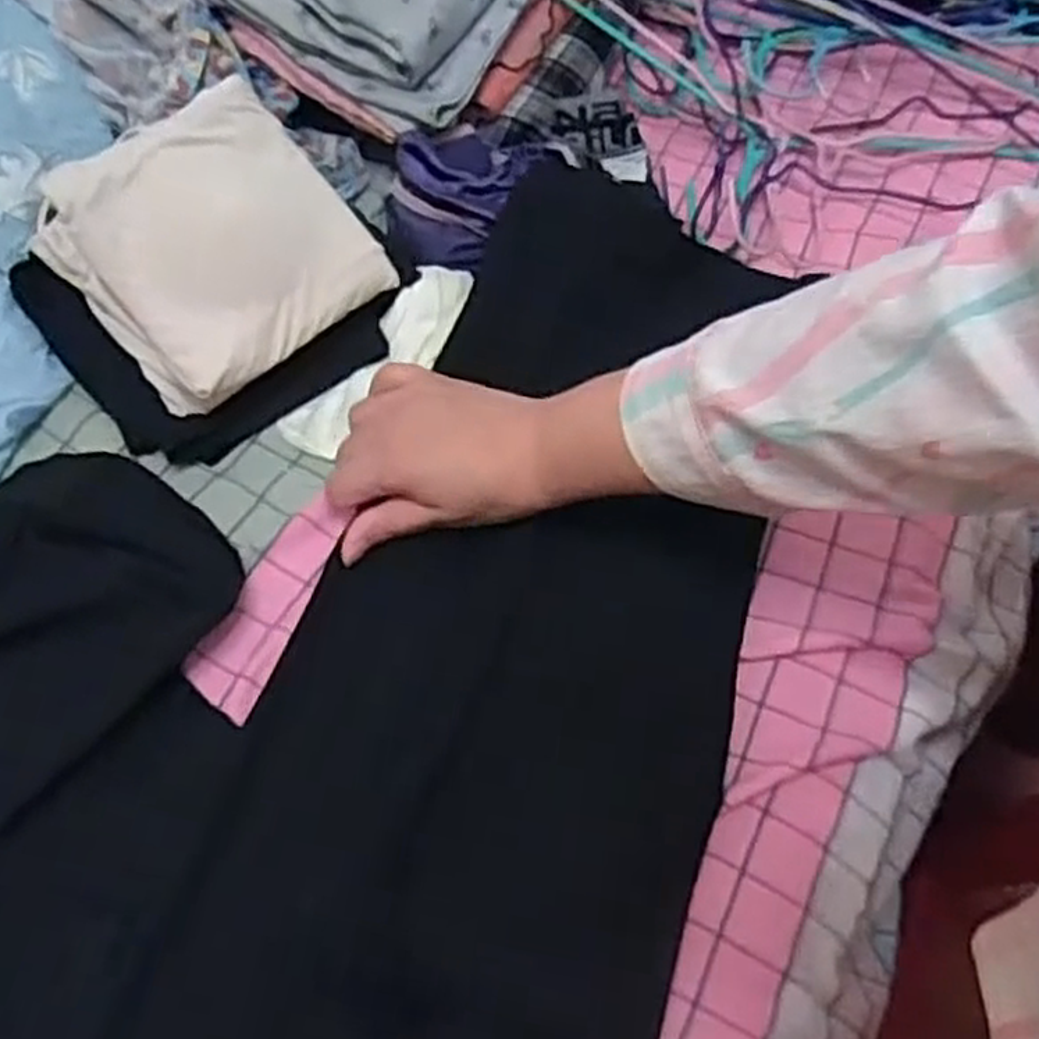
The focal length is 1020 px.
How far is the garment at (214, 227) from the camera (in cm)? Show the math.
Edge pixels: (119, 138), (293, 352)
Real size ≈ 16.7 cm
Size in pixels = √((293 - 119)² + (352 - 138)²) = 276 px
Depth = focal length · real size / size in pixels = 1020 · 16.7 / 276 = 61.7 cm
